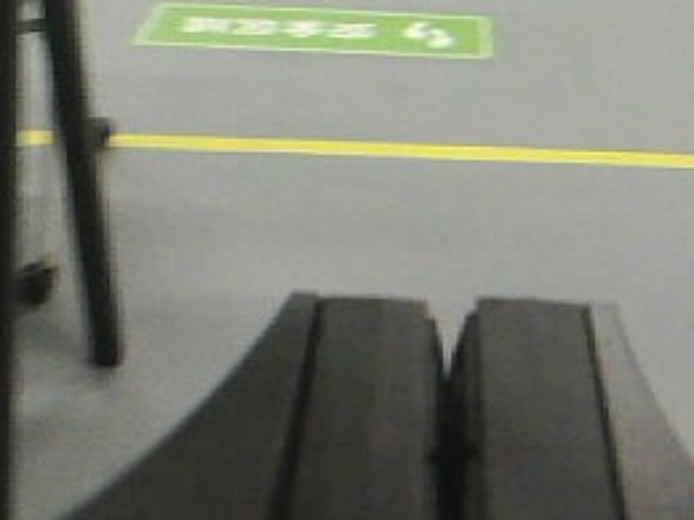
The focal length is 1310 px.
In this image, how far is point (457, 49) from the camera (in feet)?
9.50

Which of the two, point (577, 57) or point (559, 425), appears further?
point (577, 57)

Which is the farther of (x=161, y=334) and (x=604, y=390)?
(x=161, y=334)

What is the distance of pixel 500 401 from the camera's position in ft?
0.34

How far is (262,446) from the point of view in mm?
92

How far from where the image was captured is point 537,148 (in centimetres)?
242.4

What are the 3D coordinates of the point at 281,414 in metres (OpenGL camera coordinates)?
(-0.005, -0.011, -0.096)

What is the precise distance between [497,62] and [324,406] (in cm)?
278.6

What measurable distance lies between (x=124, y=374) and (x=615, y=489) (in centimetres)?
168.9

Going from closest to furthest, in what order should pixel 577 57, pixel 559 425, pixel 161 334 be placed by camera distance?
pixel 559 425 → pixel 161 334 → pixel 577 57

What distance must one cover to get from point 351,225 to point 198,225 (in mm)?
243

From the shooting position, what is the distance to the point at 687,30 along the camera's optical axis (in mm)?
3055

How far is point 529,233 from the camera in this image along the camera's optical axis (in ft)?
6.94

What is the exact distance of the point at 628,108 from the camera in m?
2.62

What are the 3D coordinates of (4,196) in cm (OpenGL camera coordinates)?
(-32.4, 6.2, -127.1)

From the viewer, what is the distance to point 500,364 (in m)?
0.11

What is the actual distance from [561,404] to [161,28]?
117.00 inches

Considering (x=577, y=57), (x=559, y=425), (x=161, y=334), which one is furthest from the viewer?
(x=577, y=57)

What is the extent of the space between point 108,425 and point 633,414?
1594 millimetres

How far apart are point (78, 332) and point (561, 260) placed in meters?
0.73

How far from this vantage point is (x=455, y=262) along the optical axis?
202.9 cm

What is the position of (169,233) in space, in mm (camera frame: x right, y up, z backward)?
(-279, 43, -2103)
